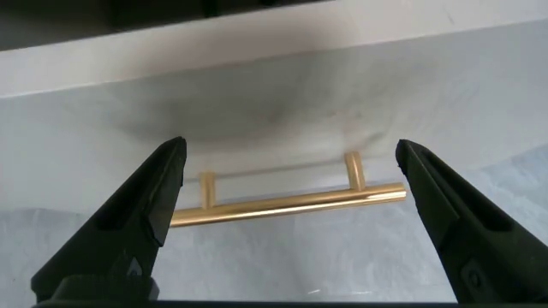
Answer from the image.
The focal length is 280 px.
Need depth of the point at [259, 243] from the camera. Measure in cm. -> 22.9 cm
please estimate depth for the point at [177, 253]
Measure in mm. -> 226 mm
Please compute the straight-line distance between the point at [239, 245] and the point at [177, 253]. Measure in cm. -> 5.0 cm
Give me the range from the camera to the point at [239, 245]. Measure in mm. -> 230 mm
